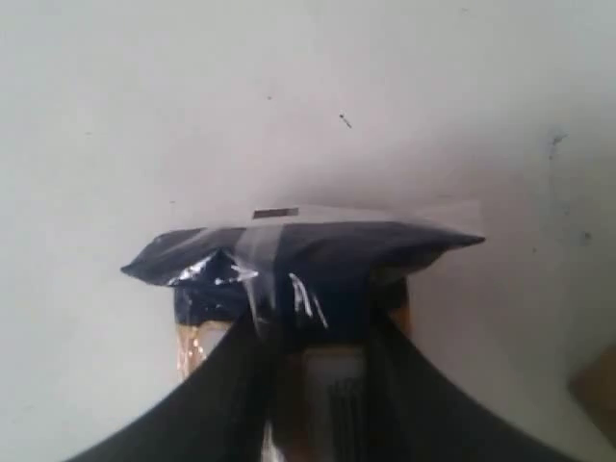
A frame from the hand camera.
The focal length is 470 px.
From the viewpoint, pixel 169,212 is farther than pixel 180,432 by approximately 107 millimeters.
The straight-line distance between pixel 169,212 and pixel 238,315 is 77 millimeters.
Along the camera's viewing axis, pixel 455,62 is 177 millimeters out.
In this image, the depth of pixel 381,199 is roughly 173 millimeters.
